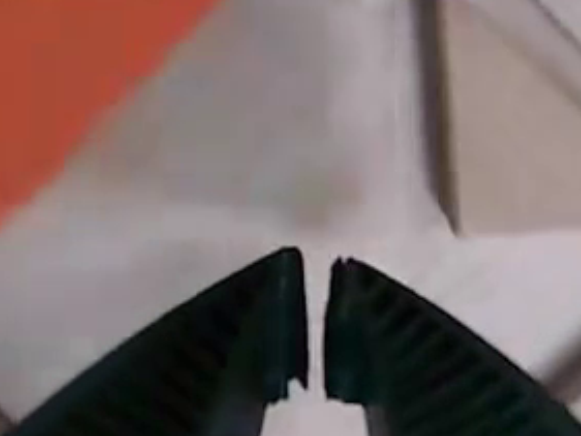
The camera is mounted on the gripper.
The spot at pixel (480, 38) nearer to the lens than the spot at pixel (89, 341)?
yes

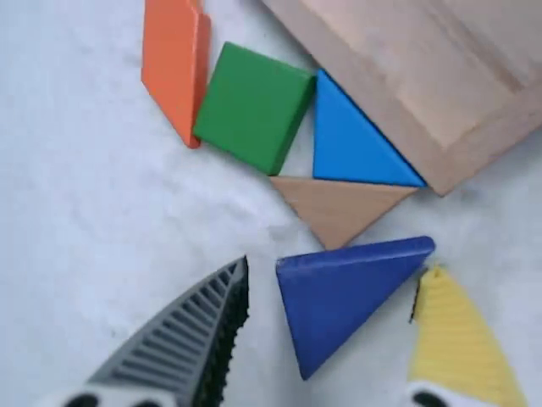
The light blue triangle @ (356, 140) nearer to the lens than the spot at pixel (126, 351)?
no

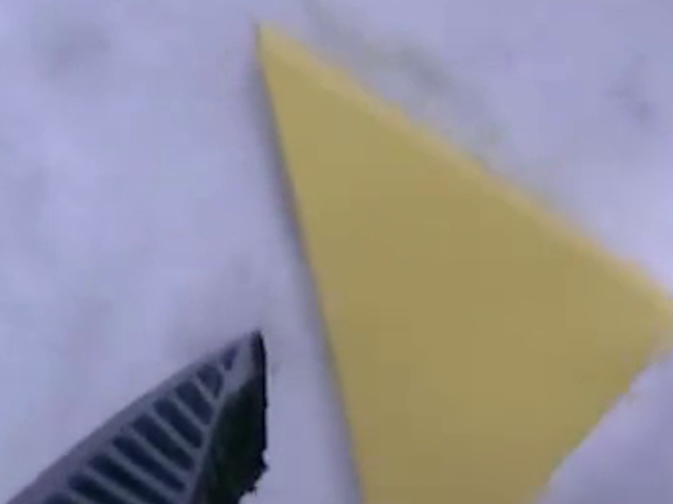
The spot at pixel (333, 405) nearer to the lens than the spot at pixel (242, 16)?
no

